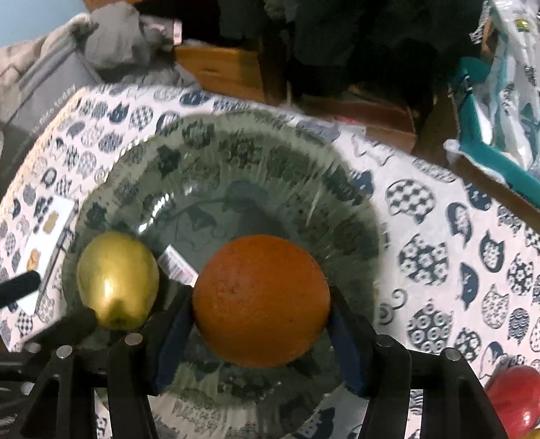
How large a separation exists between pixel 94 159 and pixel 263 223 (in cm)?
24.5

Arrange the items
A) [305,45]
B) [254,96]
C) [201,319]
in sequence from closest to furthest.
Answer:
[201,319] < [305,45] < [254,96]

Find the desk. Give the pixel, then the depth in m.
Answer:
[451, 258], 0.146 m

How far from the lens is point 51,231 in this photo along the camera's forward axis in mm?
222

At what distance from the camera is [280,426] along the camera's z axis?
125mm

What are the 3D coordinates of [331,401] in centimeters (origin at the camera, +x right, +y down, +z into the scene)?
(4.1, 11.5, 12.5)

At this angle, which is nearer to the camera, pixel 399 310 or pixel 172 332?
pixel 172 332

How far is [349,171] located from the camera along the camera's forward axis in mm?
198

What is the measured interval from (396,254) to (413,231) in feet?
0.075

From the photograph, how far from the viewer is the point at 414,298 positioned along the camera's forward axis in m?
0.142

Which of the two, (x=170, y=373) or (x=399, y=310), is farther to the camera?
(x=399, y=310)

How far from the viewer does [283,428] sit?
0.123 metres

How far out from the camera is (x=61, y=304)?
0.625ft

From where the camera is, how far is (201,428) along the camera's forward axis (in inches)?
5.33

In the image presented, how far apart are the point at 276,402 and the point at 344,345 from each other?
9.9 centimetres

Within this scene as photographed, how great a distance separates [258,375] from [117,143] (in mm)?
298

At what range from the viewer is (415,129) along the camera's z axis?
0.471 meters

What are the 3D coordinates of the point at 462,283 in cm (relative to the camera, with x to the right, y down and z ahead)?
(15.1, 4.8, 14.7)
